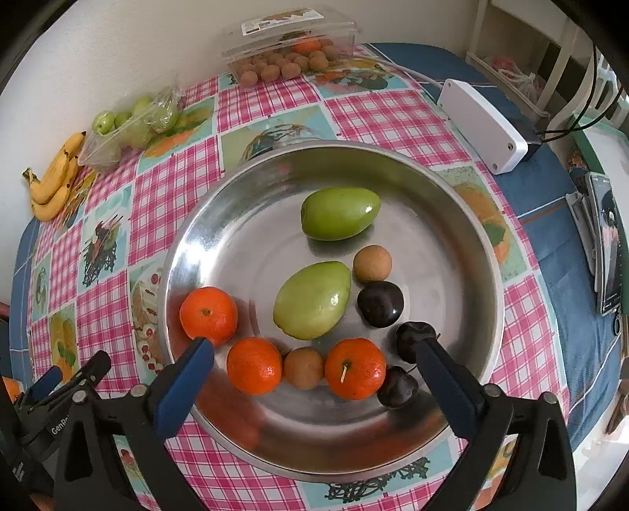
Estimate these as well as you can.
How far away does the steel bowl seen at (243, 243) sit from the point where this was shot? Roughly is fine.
18 centimeters
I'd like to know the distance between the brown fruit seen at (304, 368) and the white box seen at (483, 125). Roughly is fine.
26 centimeters
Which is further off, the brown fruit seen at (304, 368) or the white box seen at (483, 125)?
the white box
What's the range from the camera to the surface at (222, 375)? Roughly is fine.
15 centimeters
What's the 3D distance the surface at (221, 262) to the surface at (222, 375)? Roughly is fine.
8 centimeters
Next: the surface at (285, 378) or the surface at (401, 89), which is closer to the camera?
the surface at (285, 378)
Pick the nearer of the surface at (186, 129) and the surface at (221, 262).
the surface at (221, 262)
